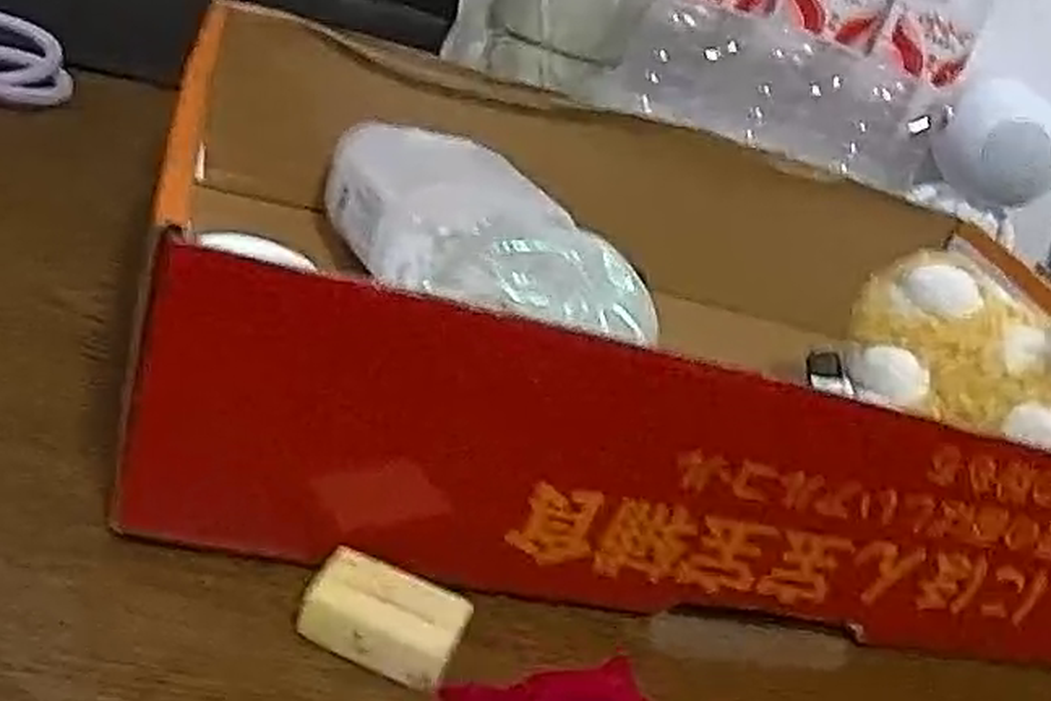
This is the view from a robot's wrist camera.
The real-world width of the small yellow block at x=368, y=610 is close to 0.021 metres.
The object referred to as the small yellow block at x=368, y=610 is roughly 0.031 metres long.
The small yellow block at x=368, y=610 lies at roughly 0.237 metres from the camera.
Comparing how far the yellow plush toy at x=946, y=339 and the red box at x=297, y=412 are from the camera, the nearer is the red box.
